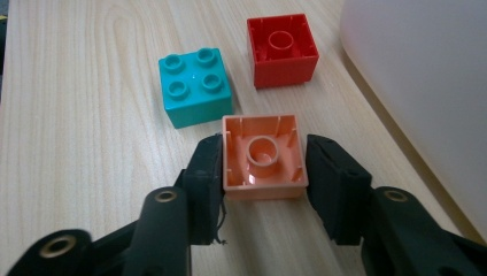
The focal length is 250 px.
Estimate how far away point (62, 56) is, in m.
0.152
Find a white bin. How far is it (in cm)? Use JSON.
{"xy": [424, 86], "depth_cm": 9.5}
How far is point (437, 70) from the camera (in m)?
0.088
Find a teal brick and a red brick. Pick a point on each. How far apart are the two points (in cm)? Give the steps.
Teal brick: pixel (195, 86), depth ~ 11.8 cm
Red brick: pixel (281, 48), depth ~ 12.4 cm
Gap in the image plane ~ 4.6 cm
Depth gap = 12.4 - 11.8 = 0.6 cm
Total distance = sqrt(gap in the image plane**2 + depth gap**2) = sqrt(4.6**2 + 0.6**2) = 4.6 cm
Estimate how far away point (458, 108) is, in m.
0.085
